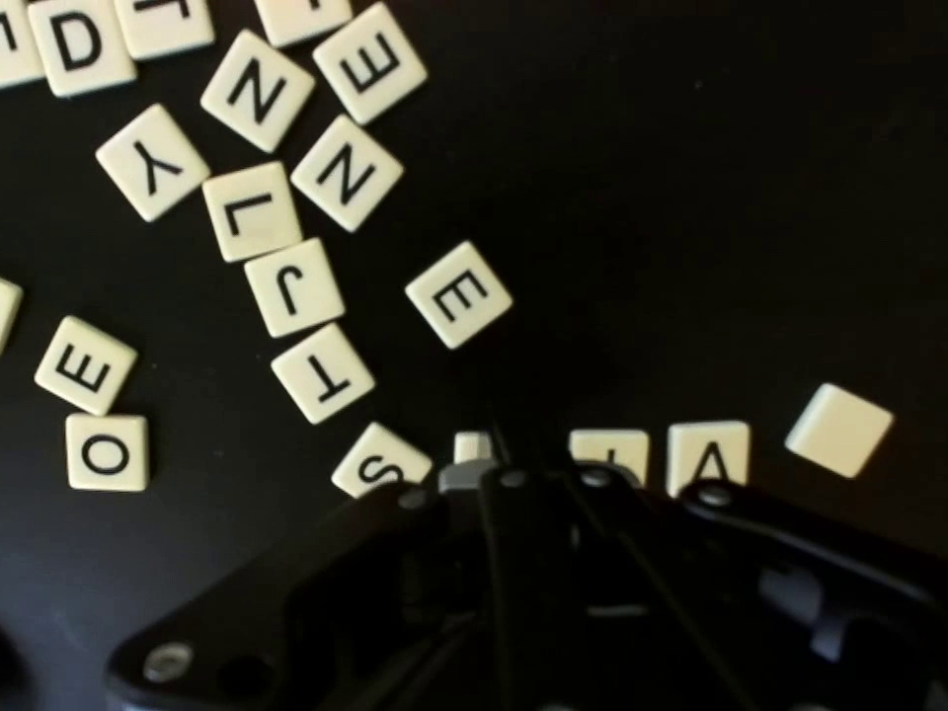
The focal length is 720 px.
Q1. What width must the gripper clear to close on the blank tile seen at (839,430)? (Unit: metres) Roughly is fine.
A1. 0.02 metres.

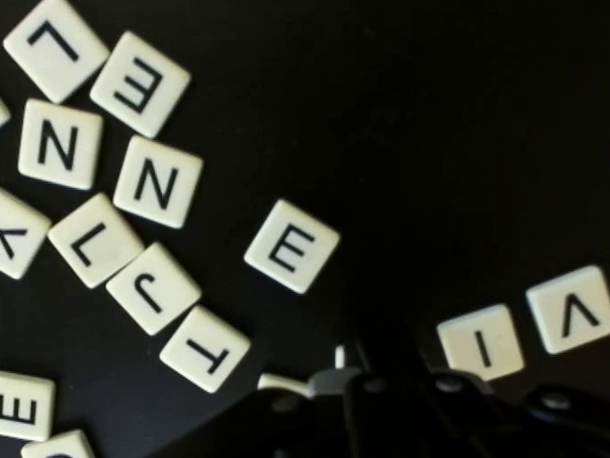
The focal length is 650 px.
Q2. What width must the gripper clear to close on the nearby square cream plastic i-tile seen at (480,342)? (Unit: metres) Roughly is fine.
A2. 0.02 metres.

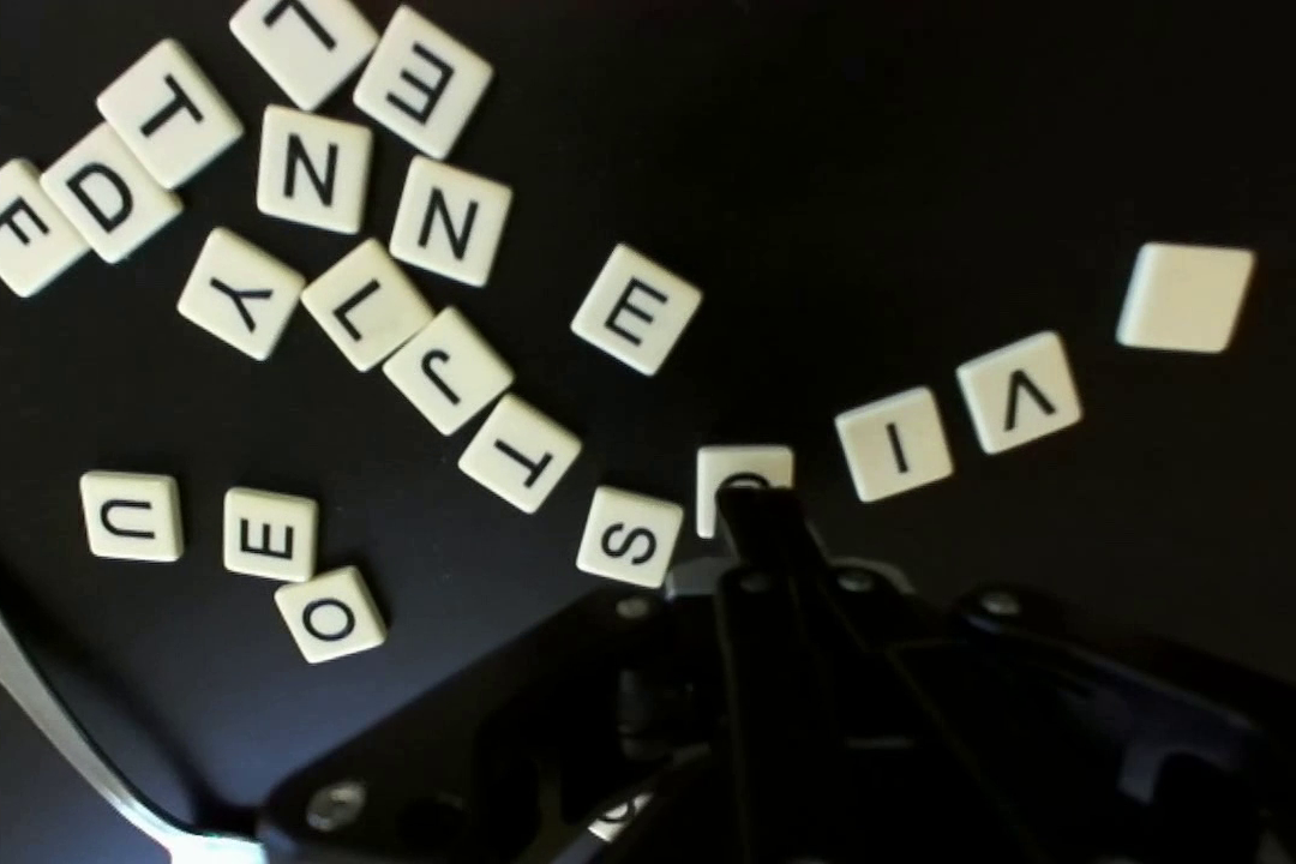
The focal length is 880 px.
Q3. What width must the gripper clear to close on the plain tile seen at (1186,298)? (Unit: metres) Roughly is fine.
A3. 0.02 metres.

